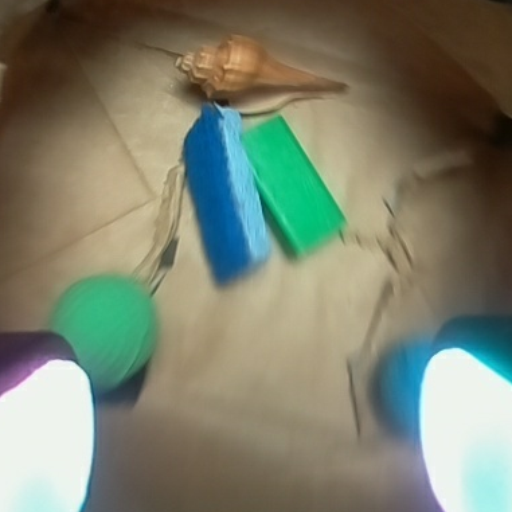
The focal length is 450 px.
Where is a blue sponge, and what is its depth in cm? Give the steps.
Location: (223, 190)
Edges: (204, 107), (243, 273)
Size in the image = sqrt((243 - 204)**2 + (273 - 107)**2) = 171 px
Actual size ~ 7.5 cm
Distance = focal length * actual size / size in the image = 450 * 7.5 / 171 = 19.7 cm
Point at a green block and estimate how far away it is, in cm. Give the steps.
Location: (307, 214)
Edges: (252, 129), (322, 243)
Size in the image = sqrt((322 - 252)**2 + (243 - 129)**2) = 134 px
Actual size ~ 6.3 cm
Distance = focal length * actual size / size in the image = 450 * 6.3 / 134 = 21.2 cm
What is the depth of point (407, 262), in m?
0.220
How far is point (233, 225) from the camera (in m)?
0.187
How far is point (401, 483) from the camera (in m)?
0.197
